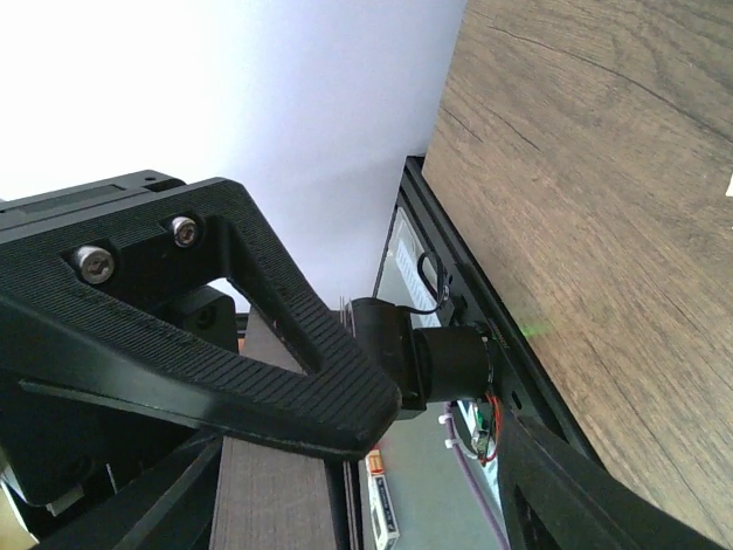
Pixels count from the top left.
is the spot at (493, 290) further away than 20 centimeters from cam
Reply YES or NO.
YES.

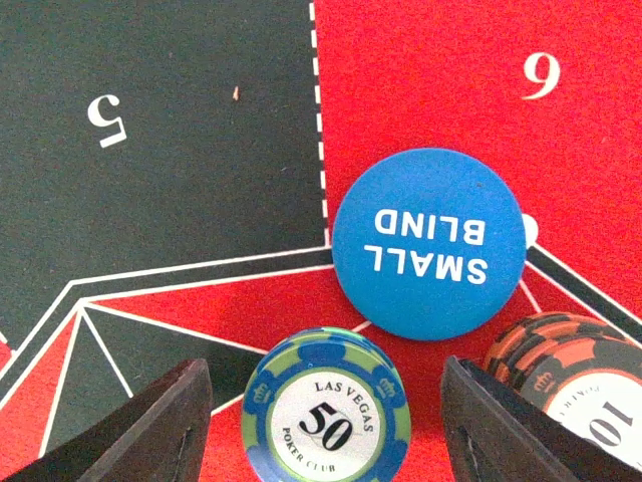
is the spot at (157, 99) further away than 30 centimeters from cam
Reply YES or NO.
NO.

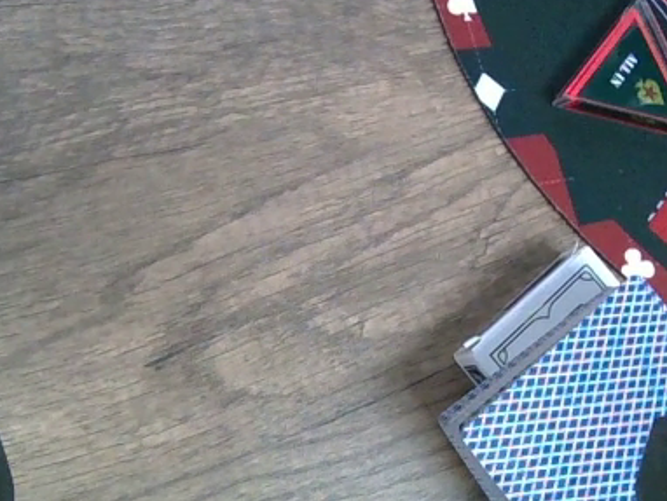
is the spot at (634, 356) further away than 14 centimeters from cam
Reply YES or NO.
YES.

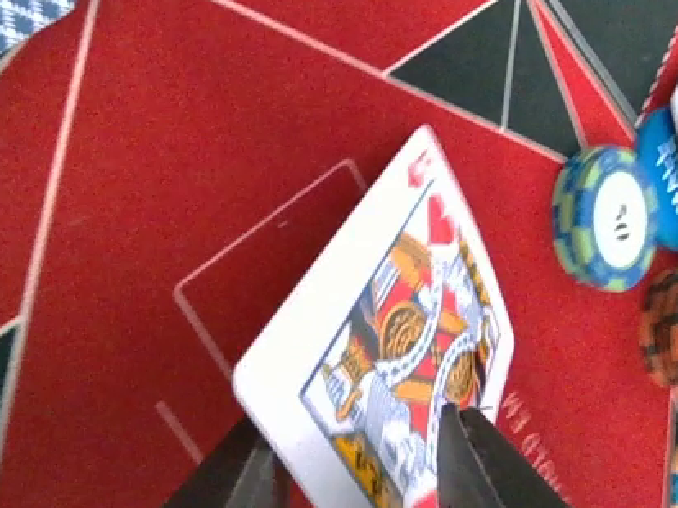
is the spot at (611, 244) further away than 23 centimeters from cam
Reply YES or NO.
NO.

